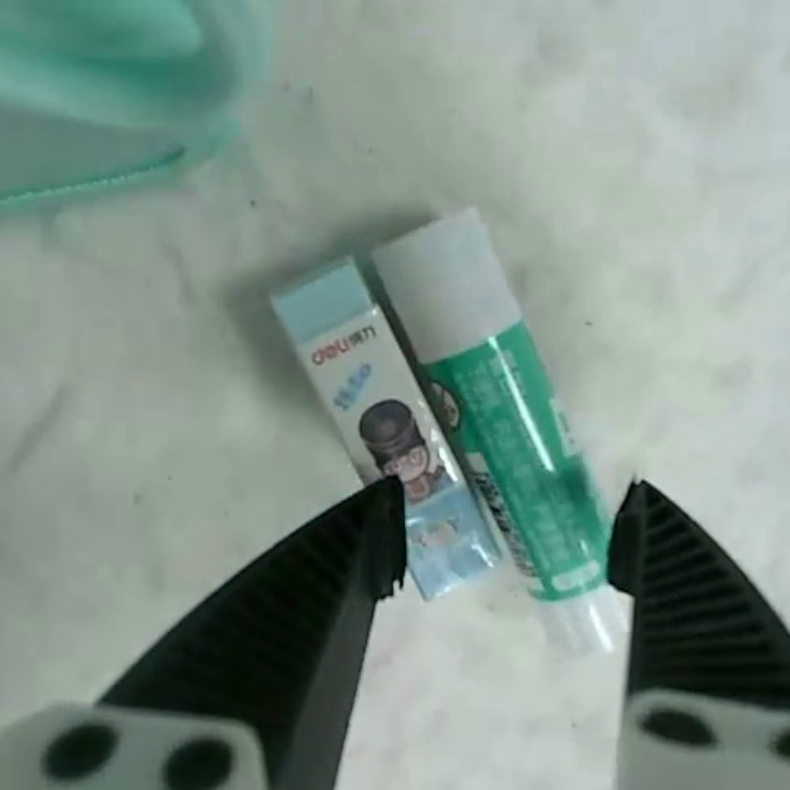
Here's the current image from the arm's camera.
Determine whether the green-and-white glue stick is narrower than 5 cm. yes
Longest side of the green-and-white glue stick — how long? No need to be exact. about 9 cm
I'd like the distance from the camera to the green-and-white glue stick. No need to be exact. about 14 cm
